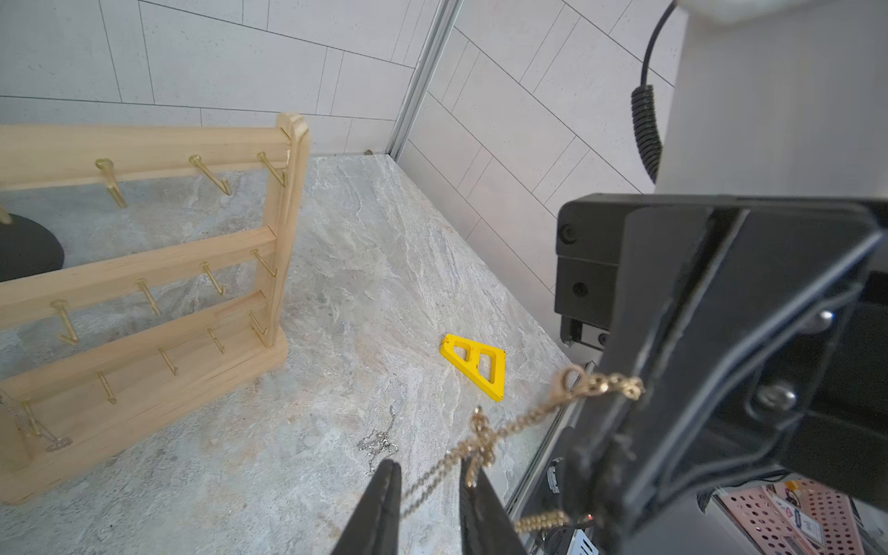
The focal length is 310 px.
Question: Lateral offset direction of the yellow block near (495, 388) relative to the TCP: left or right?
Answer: That's right.

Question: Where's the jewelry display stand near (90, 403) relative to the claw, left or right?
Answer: The answer is left.

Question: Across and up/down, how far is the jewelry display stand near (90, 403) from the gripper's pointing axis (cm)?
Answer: It's 30.5 cm left and 12.1 cm down in the gripper's frame.

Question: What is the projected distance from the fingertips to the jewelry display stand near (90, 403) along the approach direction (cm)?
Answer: Around 14.3 cm forward.

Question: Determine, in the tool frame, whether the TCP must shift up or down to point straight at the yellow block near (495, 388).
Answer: To aim directly at the yellow block near (495, 388), the end effector must shift, in its own frame, down.

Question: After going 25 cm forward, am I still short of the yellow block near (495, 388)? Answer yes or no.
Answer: yes

